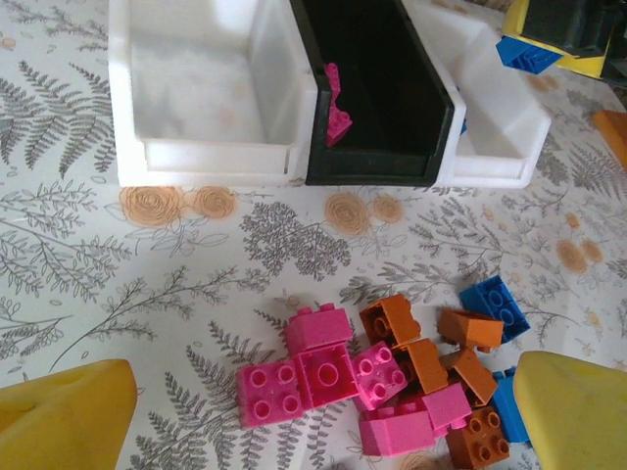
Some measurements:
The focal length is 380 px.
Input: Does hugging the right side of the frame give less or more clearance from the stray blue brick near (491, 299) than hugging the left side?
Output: less
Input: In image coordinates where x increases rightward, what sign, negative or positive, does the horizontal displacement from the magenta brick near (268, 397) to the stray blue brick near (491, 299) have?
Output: positive
